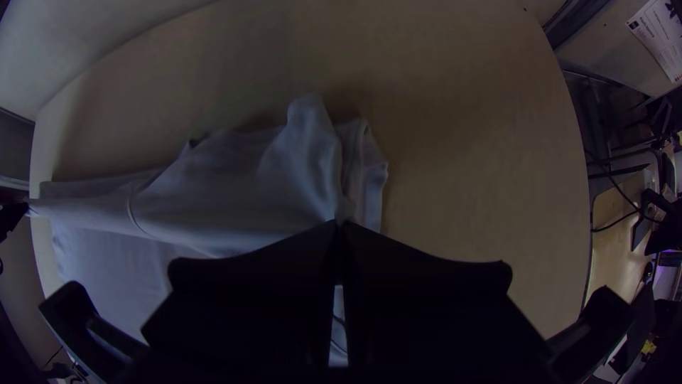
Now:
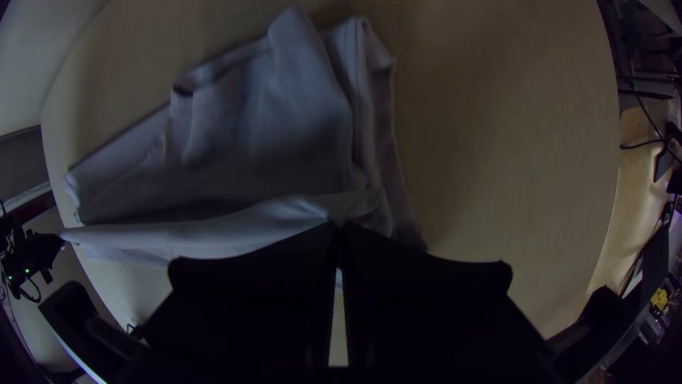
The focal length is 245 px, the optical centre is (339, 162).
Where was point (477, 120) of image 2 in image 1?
[455, 229]
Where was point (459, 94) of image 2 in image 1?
[440, 207]
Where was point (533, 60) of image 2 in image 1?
[509, 171]
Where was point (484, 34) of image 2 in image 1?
[468, 152]
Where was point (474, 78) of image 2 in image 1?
[454, 192]
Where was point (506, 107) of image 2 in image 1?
[481, 216]
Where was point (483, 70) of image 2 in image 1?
[463, 185]
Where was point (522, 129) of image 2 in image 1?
[495, 233]
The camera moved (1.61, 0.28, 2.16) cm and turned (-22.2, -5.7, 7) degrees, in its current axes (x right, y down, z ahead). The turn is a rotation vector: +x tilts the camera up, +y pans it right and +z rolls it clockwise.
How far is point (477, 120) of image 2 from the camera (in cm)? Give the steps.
Same point in image 1: (455, 229)
Lens distortion: too large to triangulate
Estimated depth ≈ 17.0 cm
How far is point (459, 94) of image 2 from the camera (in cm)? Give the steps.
Same point in image 1: (440, 207)
Lens distortion: too large to triangulate
Estimated depth ≈ 16.7 cm
